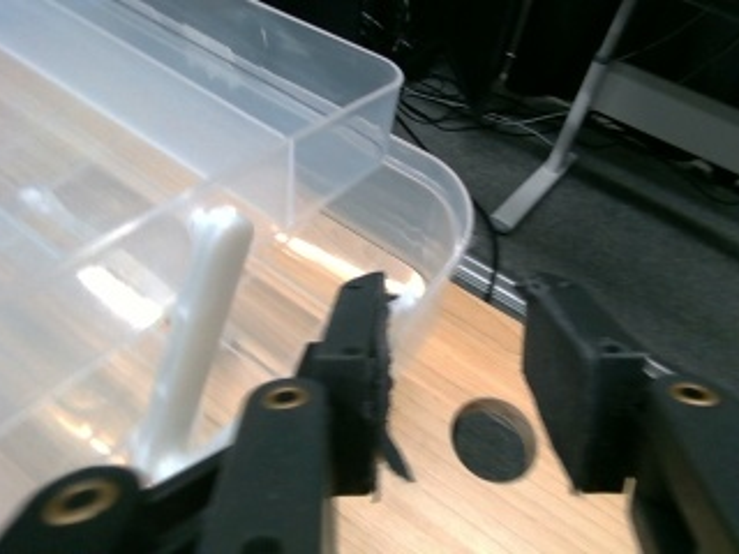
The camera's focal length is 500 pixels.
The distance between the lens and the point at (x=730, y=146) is 48.2 in.
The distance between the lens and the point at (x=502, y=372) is 11.9 in.
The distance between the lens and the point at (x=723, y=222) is 59.3 in.
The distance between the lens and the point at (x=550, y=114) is 68.5 in.
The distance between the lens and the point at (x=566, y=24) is 62.4 in.
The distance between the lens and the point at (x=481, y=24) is 62.2 in.
